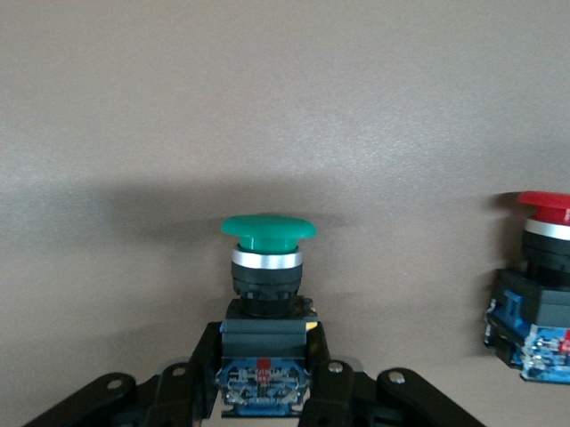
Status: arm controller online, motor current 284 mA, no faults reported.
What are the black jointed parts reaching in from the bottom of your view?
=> Your gripper's fingers
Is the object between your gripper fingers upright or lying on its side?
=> It is standing upright.
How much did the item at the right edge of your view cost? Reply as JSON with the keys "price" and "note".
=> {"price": null, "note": "The price can't be told from the photo."}
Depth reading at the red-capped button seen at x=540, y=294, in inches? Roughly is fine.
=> 5
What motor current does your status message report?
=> 284 mA
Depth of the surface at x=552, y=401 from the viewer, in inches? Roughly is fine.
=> 7
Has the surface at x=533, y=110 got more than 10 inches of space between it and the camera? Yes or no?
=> No
